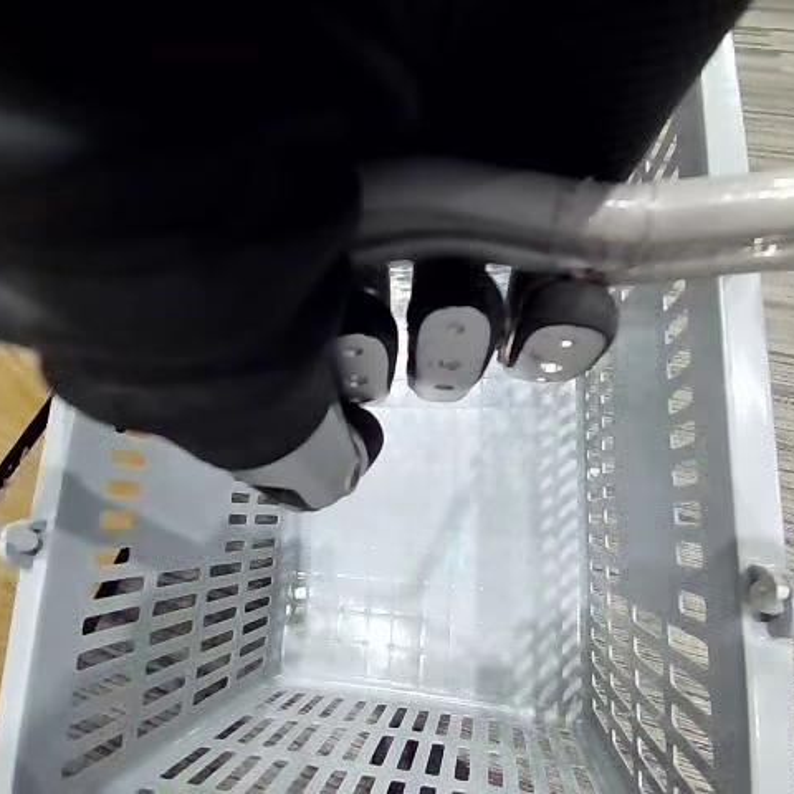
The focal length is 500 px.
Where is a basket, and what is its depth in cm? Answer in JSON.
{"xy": [516, 616], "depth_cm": 33.3}
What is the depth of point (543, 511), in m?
0.339
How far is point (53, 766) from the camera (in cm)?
21.3
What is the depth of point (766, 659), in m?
0.137
